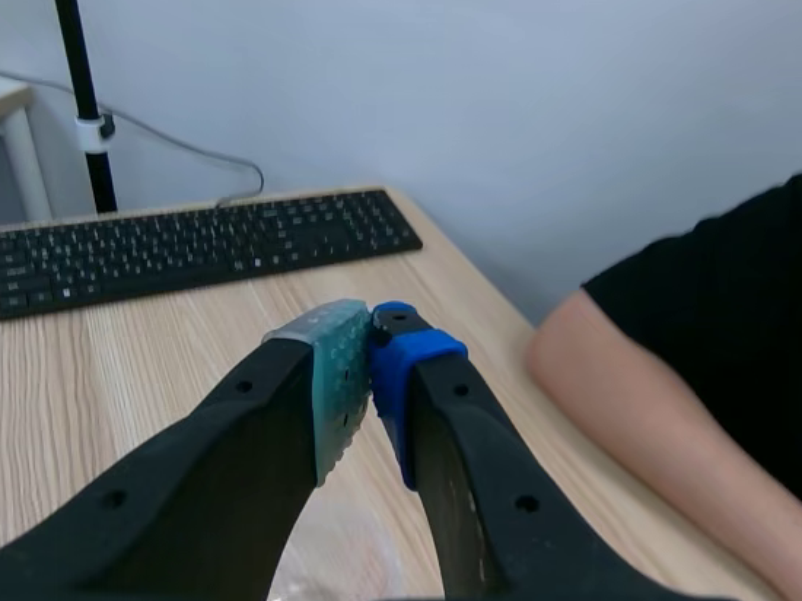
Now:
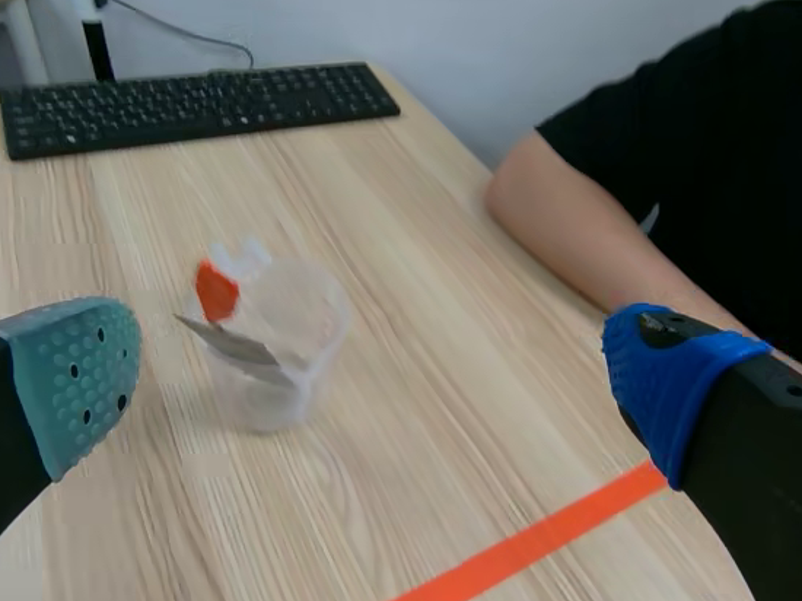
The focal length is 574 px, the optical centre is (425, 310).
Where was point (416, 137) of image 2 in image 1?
[441, 277]
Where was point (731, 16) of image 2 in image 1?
[797, 177]
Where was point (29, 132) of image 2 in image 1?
[20, 286]
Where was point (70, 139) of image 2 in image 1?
[65, 293]
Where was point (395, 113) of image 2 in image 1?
[418, 246]
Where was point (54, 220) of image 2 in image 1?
[41, 401]
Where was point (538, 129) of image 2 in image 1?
[586, 287]
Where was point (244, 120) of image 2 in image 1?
[257, 262]
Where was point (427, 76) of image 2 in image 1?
[448, 199]
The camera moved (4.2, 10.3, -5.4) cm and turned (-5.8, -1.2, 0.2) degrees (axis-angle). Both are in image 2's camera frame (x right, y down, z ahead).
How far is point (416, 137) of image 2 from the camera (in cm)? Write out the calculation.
Same point in image 1: (441, 277)
Lens distortion: small
With the camera's turn undone = (441, 277) rotated by (5.8, 1.2, -0.2) degrees = (453, 218)
Shift in y = 218 - 137 = 81 px
Pixels from centre = 218 - 310 = -92 px
Depth = (focal length * move down - pixels from centre * move ahead) / shift = (574 * 10.3 - (-92) * (-5.4)) / 81 = (5912.2 - 496.8) / 81 = 5415.4 / 81 = 66.9 cm
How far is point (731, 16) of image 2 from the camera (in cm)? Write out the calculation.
Same point in image 1: (797, 177)
Lens distortion: small
With the camera's turn undone = (797, 177) rotated by (5.8, 1.2, -0.2) degrees = (825, 110)
Shift in x = 825 - 731 = 94 px
Pixels from centre = 825 - 425 = 400 px
Depth = (focal length * move right - pixels from centre * move ahead) / shift = (574 * 4.2 - 400 * (-5.4)) / 94 = (2410.8 - (-2160)) / 94 = 4570.8 / 94 = 48.6 cm
